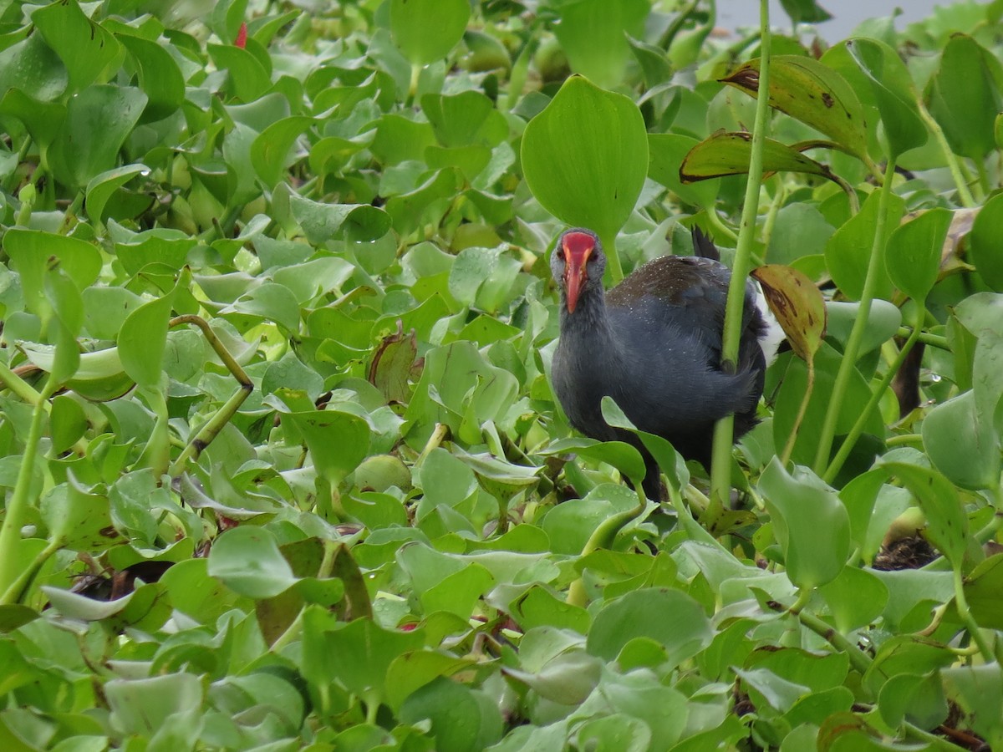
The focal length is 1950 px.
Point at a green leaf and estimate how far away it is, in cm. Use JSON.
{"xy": [586, 156], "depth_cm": 148.9}
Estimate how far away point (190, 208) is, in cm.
178.1
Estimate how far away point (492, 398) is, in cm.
147.0
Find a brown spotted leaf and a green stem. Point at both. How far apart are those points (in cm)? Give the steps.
Brown spotted leaf: pixel (737, 159), depth ≈ 148.4 cm
Green stem: pixel (856, 331), depth ≈ 143.1 cm
Gap in the image plane ≈ 15.5 cm
Depth gap = 148.4 − 143.1 = 5.3 cm
Distance = √(gap in the image plane² + depth gap²) = √(15.5² + 5.3²) = 16.4 cm
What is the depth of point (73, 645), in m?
1.132
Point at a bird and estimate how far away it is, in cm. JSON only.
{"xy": [655, 348], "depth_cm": 171.2}
